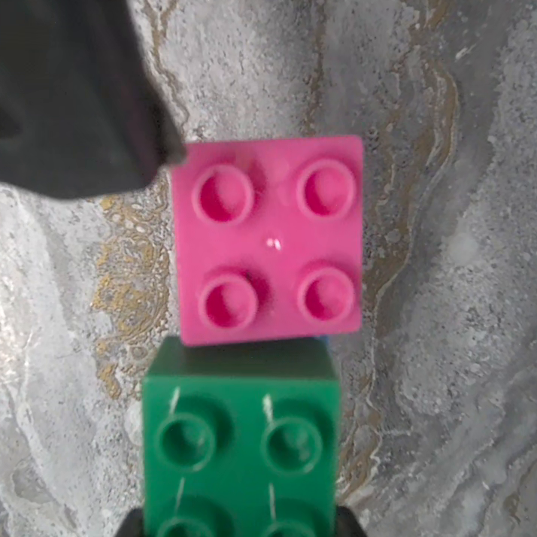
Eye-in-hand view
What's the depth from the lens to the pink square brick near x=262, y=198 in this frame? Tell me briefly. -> Depth: 8 cm.
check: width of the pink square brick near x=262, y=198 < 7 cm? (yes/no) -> Yes
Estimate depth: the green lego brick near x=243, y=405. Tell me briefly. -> That's 8 cm.
